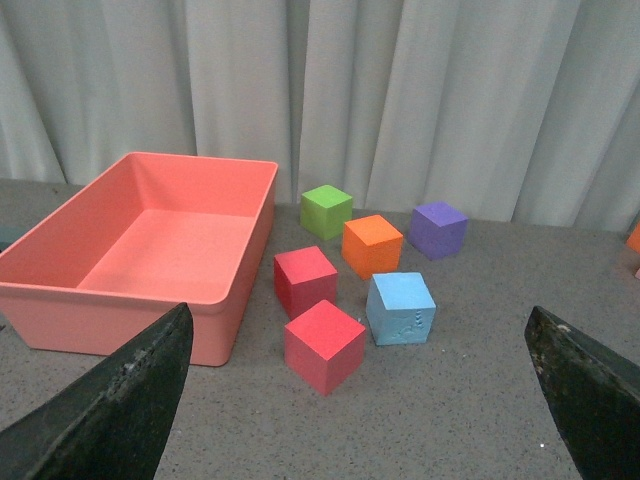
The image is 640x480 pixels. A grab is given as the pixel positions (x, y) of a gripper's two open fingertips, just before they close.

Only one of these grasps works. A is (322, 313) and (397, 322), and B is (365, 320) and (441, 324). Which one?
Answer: B

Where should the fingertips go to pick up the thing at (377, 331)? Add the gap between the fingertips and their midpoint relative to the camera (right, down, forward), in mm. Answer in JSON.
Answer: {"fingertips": [[363, 312], [435, 315]], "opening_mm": 86, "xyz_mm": [94, 79, 466]}

